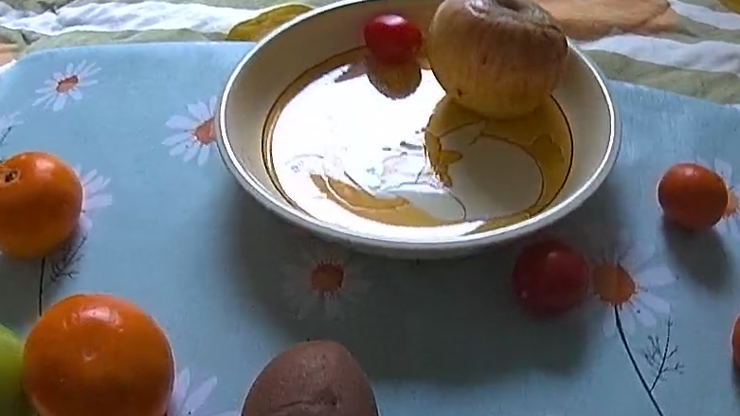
> Which side of the image centre has room free of the red cherry tomato at [548, 279], right or left? Return JSON.
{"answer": "left"}
> Which half of a non-mirrored copy of this photo contains the red cherry tomato at [548, 279], left or right? Return JSON.
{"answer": "right"}
